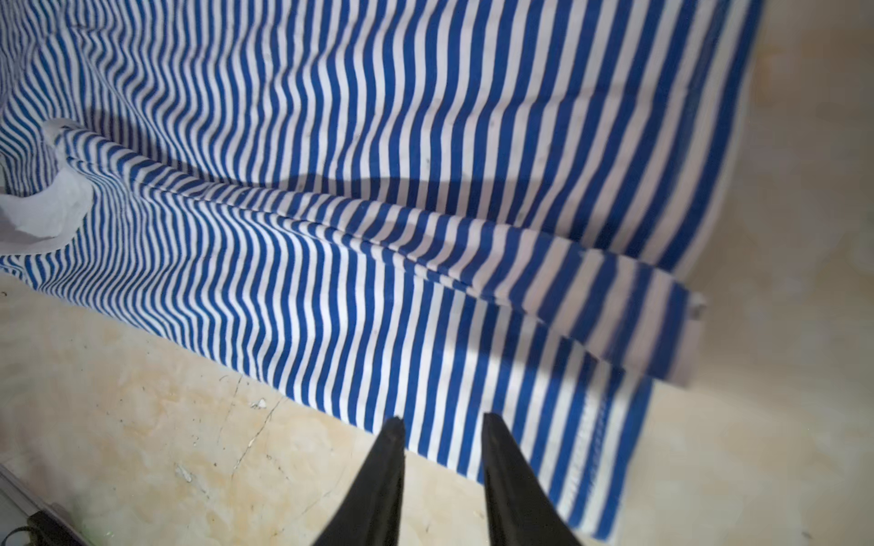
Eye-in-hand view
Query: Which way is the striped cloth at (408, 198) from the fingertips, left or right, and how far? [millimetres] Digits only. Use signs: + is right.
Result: -13
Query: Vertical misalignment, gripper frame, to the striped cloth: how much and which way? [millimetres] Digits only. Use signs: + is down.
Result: -51
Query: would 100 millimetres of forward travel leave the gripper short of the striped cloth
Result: Nope
